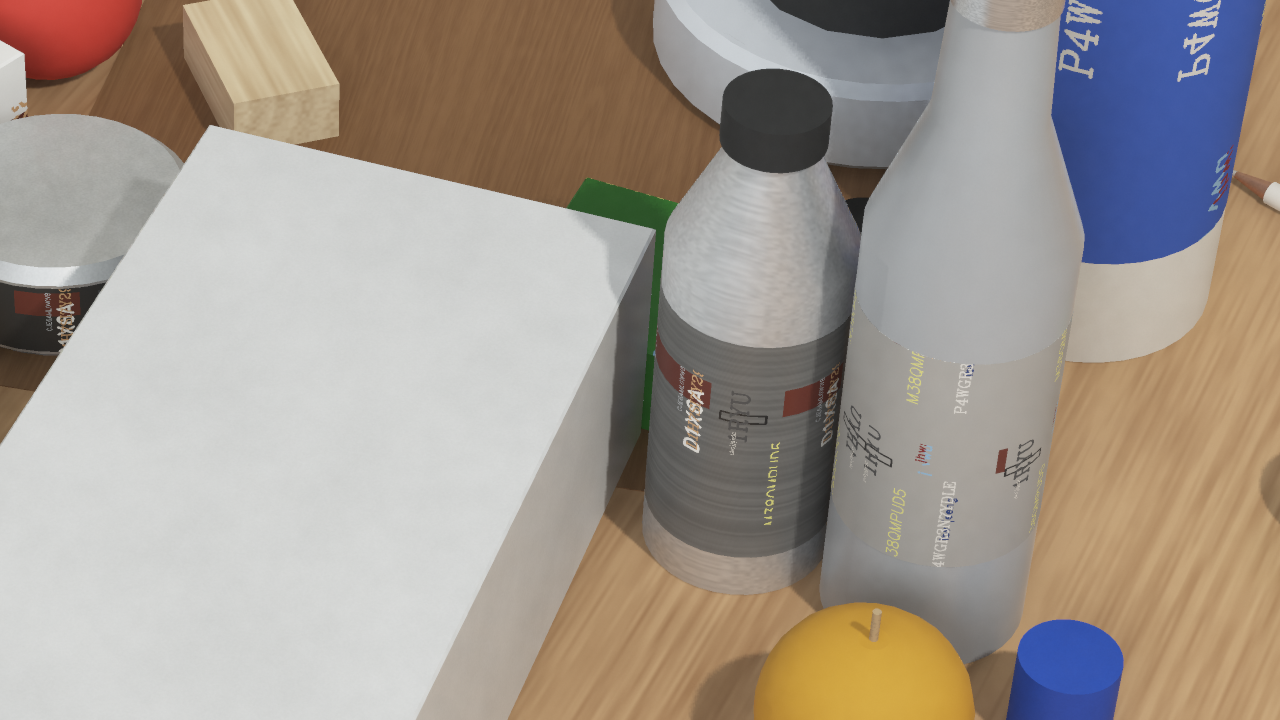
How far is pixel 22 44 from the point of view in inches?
50.73

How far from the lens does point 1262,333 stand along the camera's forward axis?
125.6cm

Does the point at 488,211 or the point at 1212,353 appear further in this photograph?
the point at 1212,353

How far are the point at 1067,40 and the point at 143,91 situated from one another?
13.01 inches

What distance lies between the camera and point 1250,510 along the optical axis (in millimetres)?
1192

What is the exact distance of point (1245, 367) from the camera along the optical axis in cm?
124.3

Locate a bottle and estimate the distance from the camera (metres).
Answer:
(752,347), 1.090 metres

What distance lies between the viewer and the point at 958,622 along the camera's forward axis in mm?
1122

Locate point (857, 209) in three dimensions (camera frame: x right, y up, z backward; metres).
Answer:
(0.069, 0.048, -1.251)

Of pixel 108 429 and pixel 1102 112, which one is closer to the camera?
pixel 108 429

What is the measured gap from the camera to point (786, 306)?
1081 mm

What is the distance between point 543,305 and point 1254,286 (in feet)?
0.898

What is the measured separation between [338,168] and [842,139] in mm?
207

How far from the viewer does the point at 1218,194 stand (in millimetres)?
1220

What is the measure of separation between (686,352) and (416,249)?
89mm

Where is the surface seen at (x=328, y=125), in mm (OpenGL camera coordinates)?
(-103, 77, -1302)

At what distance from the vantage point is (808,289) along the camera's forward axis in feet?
3.546
